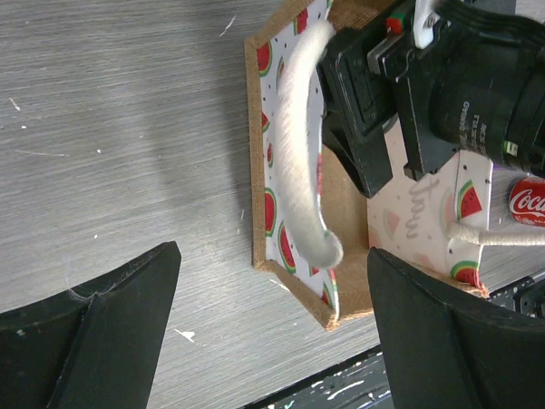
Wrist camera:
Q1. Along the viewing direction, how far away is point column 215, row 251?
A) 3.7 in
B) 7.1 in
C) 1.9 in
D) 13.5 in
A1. D

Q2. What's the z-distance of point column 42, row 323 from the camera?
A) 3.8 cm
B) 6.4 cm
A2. B

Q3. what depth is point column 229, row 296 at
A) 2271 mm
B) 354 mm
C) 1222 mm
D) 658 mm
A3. B

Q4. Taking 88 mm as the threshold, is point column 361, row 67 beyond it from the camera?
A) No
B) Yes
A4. B

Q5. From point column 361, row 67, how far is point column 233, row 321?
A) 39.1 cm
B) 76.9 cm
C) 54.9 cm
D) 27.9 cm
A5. D

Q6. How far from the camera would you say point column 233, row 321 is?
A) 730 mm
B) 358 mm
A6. B

